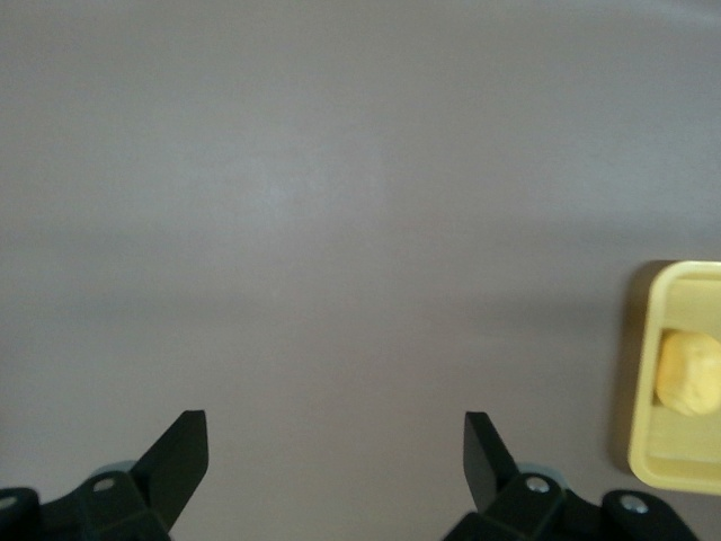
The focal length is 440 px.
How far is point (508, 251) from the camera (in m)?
0.51
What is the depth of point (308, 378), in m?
0.57
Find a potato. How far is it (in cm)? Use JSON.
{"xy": [690, 373], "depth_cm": 45.7}
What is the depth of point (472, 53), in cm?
48.2
